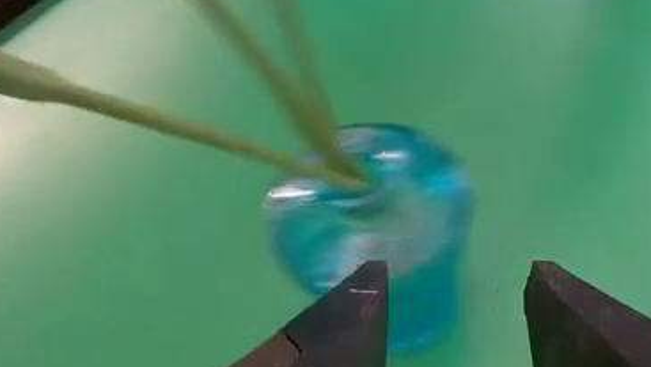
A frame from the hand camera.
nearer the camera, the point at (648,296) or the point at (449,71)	the point at (648,296)
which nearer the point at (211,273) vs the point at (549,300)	the point at (549,300)
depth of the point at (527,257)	0.256 meters
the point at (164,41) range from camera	0.423 meters
